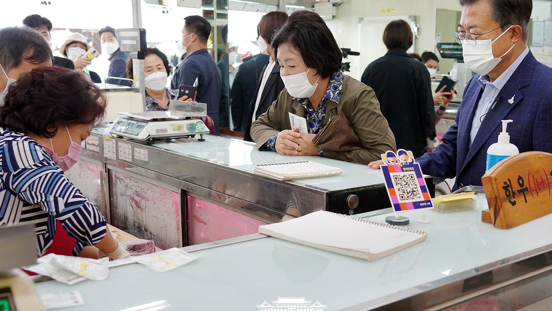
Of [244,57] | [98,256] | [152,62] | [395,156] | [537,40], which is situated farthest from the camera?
[244,57]

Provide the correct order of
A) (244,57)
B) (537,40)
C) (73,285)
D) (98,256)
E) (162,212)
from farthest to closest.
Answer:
1. (244,57)
2. (537,40)
3. (162,212)
4. (98,256)
5. (73,285)

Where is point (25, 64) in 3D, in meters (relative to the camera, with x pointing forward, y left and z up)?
(2.36, 1.06, 0.39)

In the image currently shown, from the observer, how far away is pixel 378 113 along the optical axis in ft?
7.80

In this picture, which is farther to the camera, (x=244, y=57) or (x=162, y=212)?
(x=244, y=57)

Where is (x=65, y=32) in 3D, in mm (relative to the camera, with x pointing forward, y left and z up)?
(7047, 2672, 1569)

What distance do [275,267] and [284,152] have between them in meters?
1.31

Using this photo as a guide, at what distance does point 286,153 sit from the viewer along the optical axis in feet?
7.93

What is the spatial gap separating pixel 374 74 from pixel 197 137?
185 centimetres

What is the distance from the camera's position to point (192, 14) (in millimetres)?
6419

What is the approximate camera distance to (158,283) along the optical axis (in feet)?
3.38

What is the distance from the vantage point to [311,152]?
2385 millimetres

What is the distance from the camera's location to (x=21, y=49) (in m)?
2.34

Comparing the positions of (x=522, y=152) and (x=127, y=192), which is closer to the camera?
(x=522, y=152)

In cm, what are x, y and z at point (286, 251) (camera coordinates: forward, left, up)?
(124, -2, -21)

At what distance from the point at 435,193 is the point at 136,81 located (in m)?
4.63

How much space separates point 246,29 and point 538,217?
501 centimetres

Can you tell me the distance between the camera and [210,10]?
6205 mm

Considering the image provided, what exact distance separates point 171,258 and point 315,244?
0.32m

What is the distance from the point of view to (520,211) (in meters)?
1.43

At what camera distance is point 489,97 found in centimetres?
206

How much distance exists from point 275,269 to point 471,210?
73 centimetres

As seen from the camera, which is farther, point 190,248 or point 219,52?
point 219,52
